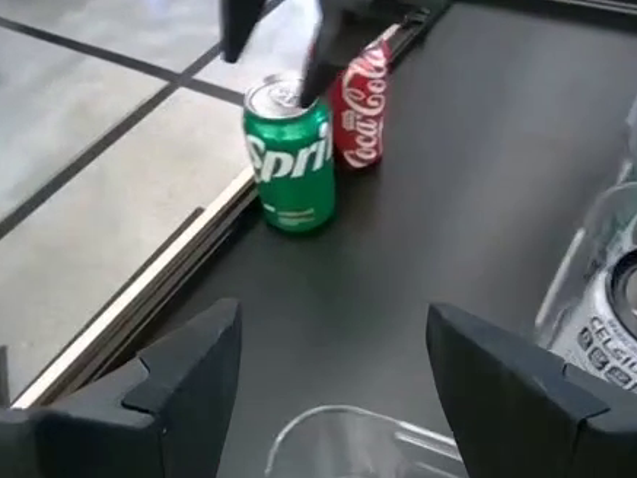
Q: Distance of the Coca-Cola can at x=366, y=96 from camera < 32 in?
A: yes
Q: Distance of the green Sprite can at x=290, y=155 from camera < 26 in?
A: yes
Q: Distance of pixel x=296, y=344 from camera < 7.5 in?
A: no
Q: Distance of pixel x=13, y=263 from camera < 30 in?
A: no
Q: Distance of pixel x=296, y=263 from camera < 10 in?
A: no
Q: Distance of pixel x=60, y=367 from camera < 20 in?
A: yes
